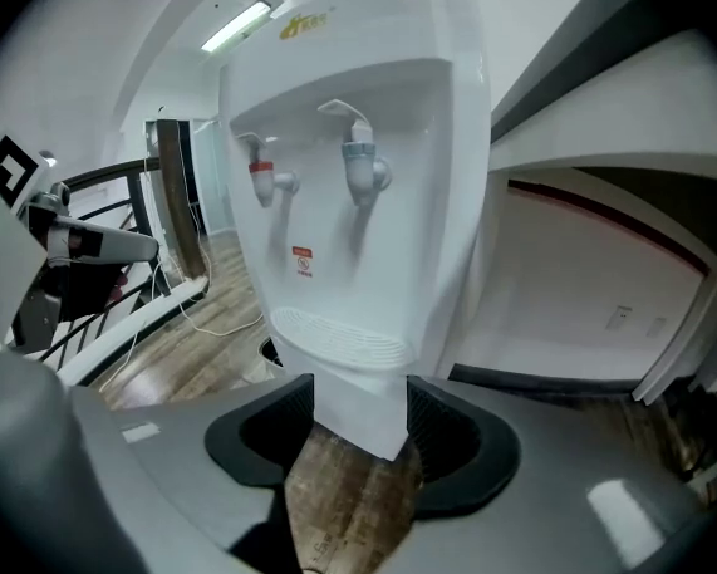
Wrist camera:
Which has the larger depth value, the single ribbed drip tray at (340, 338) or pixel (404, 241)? single ribbed drip tray at (340, 338)
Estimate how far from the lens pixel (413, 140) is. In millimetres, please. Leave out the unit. 125
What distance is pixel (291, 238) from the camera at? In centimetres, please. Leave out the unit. 23.2
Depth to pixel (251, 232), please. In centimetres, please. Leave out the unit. 24.3
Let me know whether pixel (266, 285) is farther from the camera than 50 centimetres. No
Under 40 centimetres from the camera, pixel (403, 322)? Yes
